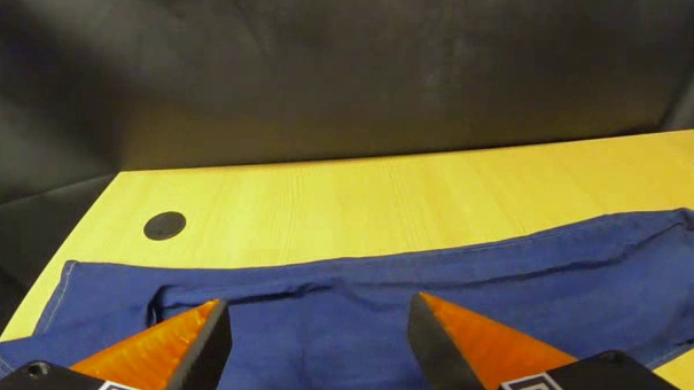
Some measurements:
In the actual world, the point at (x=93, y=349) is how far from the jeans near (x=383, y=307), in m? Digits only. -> 0.273
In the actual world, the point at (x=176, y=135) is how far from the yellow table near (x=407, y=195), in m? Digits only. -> 0.336
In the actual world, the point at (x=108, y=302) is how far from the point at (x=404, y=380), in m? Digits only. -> 0.294
